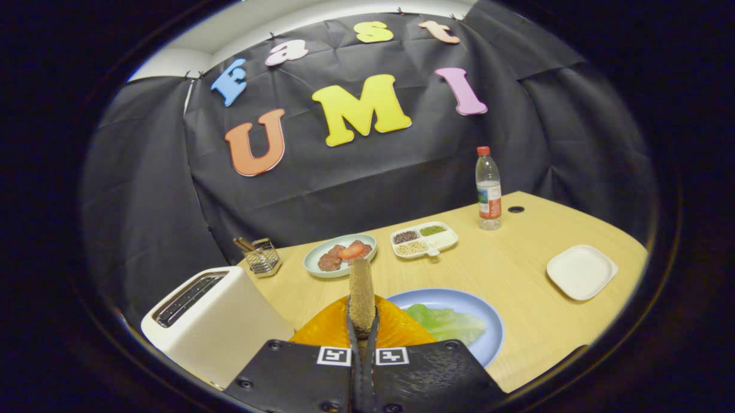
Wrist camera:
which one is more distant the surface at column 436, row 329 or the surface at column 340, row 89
For the surface at column 436, row 329 versus the surface at column 340, row 89, the deeper object is the surface at column 340, row 89.

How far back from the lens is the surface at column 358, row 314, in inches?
From the viewpoint of this photo, the surface at column 358, row 314 is 3.8 inches away.

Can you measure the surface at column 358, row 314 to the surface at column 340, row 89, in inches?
The segment joining the surface at column 358, row 314 and the surface at column 340, row 89 has a length of 34.6 inches.

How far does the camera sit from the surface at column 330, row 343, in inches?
The depth at the surface at column 330, row 343 is 2.7 inches.

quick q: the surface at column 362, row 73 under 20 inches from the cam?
No.

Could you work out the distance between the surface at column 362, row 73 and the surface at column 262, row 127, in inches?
The surface at column 262, row 127 lies at a distance from the surface at column 362, row 73 of about 20.6 inches.

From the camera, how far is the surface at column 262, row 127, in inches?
The surface at column 262, row 127 has a depth from the camera of 28.1 inches.

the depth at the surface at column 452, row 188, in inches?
From where the picture was taken, the surface at column 452, row 188 is about 30.4 inches away.

